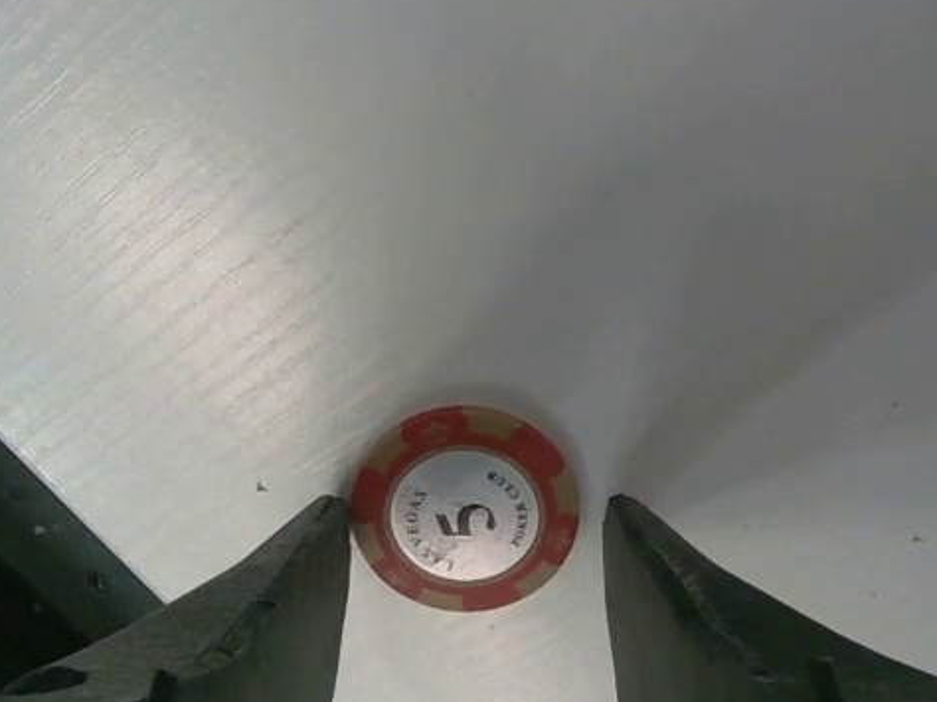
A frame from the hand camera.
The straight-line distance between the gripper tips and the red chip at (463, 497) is 0.6 centimeters.
